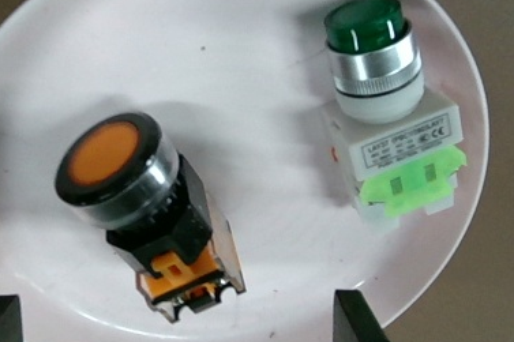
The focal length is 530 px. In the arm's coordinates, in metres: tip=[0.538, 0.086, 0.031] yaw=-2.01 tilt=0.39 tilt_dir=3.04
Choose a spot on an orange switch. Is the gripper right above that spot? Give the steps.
Orange switch: at (135, 180)
Spot straight below the gripper: (180, 294)
Error right in the image ~ -0.011 m
Error up in the image ~ 0.046 m
Image right, in the arm's axes = (cos(yaw), sin(yaw)) = (cos(-2.01), sin(-2.01)) = (-0.425, -0.905)
Image up, in the arm's axes = (-sin(yaw), cos(yaw)) = (0.905, -0.425)
Move = error right * image right + error up * image up = -0.011 * (-0.425, -0.905) + 0.046 * (0.905, -0.425) = (0.046, -0.010) m
New position = tip + move = (0.538, 0.086) + (0.046, -0.010) = (0.584, 0.076) m
Length of the move = sqrt(0.046**2 + (-0.010)**2) = 0.047 m
Lined up (within 0.02 m)? 0.047 >= 0.02, so no
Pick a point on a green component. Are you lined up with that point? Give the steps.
Green component: at (387, 113)
Spot straight below the gripper: (180, 294)
Error right in the image ~ 0.066 m
Error up in the image ~ 0.054 m
Image right, in the arm's axes = (cos(yaw), sin(yaw)) = (cos(-2.01), sin(-2.01)) = (-0.425, -0.905)
Image up, in the arm's axes = (-sin(yaw), cos(yaw)) = (0.905, -0.425)
Move = error right * image right + error up * image up = 0.066 * (-0.425, -0.905) + 0.054 * (0.905, -0.425) = (0.021, -0.083) m
New position = tip + move = (0.538, 0.086) + (0.021, -0.083) = (0.559, 0.003) m
Length of the move = sqrt(0.021**2 + (-0.083)**2) = 0.086 m
Lined up (within 0.02 m)? 0.086 >= 0.02, so no
